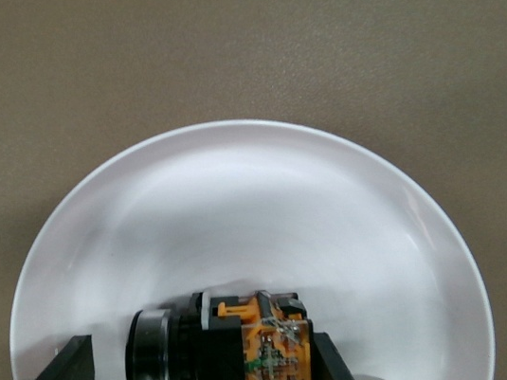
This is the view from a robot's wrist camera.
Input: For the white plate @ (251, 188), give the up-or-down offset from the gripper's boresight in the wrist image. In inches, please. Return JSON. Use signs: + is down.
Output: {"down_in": -2.7}
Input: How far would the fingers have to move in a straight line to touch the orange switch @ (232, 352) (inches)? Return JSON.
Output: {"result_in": 1.5}
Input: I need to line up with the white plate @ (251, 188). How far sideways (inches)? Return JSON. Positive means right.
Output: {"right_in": 0.8}
